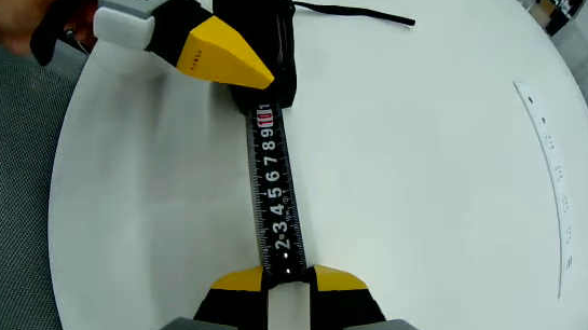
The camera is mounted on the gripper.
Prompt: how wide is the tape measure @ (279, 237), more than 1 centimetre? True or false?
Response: true

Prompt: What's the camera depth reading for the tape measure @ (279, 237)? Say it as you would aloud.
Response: eleven centimetres

